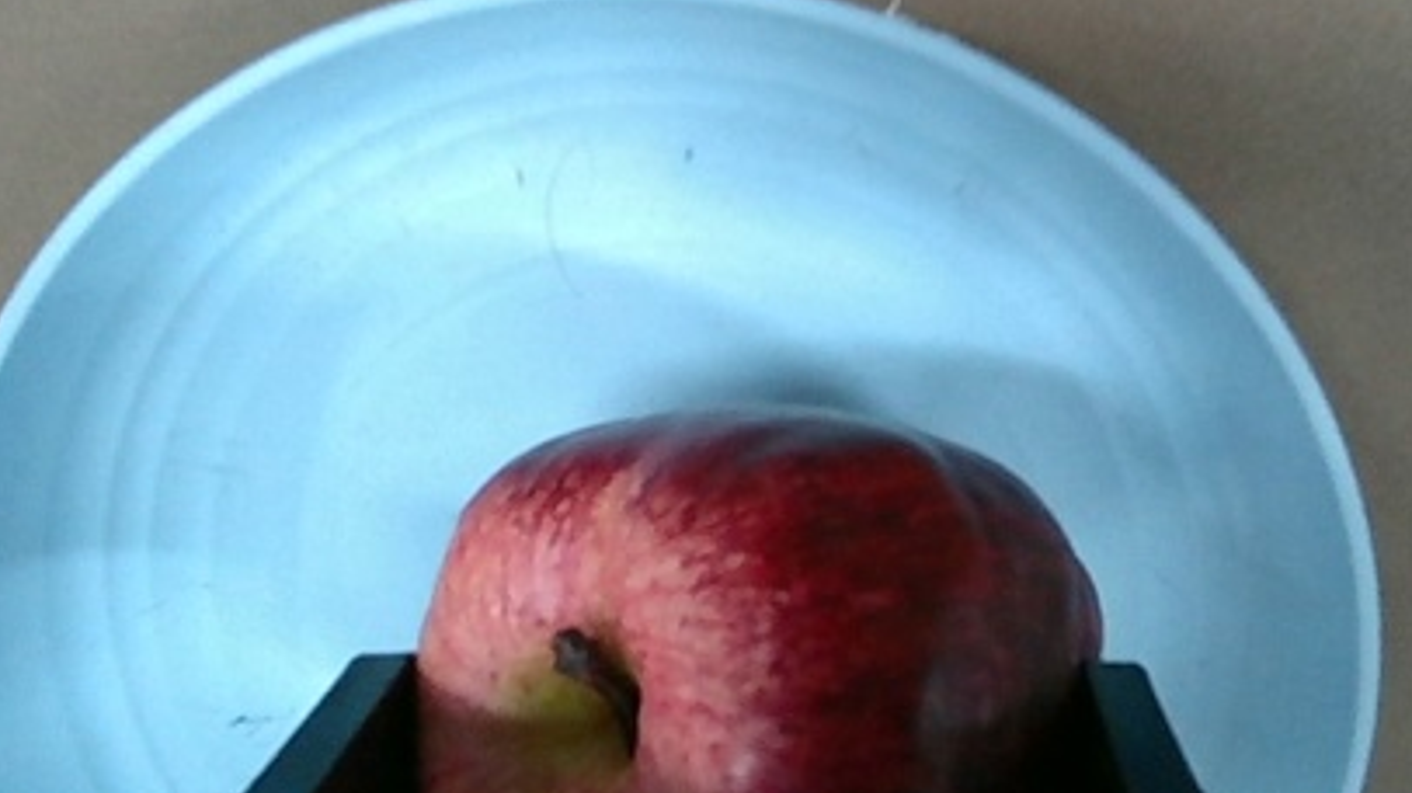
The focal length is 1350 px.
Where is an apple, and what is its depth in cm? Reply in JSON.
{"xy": [745, 659], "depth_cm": 11.6}
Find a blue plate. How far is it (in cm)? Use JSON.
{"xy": [492, 217], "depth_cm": 18.1}
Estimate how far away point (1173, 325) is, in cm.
17.9
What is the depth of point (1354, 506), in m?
0.18
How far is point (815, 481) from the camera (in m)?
0.12
